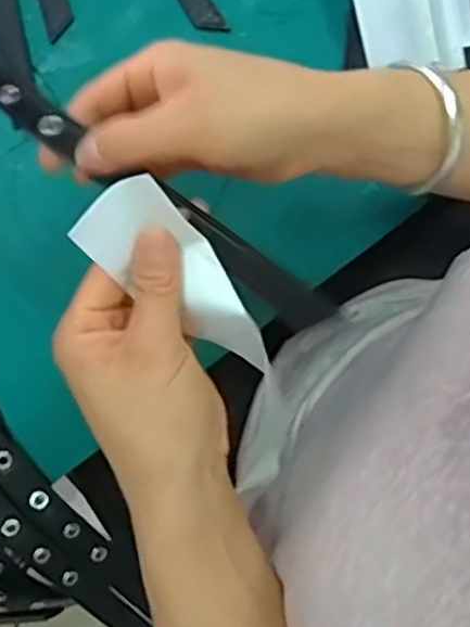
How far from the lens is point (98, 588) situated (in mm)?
449

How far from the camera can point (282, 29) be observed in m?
0.431

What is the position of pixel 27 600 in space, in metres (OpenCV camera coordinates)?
(-0.130, 0.173, 0.430)

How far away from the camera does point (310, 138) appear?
299 mm

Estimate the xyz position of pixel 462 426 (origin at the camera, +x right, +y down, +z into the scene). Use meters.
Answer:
(0.079, 0.038, 0.265)

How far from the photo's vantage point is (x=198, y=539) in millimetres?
298

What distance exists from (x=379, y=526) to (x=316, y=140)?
0.157 meters

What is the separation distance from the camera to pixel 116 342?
0.980 ft

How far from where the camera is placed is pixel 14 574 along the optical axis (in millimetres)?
417

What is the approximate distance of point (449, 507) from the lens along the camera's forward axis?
252mm

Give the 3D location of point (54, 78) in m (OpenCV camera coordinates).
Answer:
(-0.119, -0.155, 0.415)

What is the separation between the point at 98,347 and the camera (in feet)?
0.973

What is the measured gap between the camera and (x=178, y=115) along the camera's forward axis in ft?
0.946

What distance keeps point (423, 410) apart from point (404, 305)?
0.680 ft
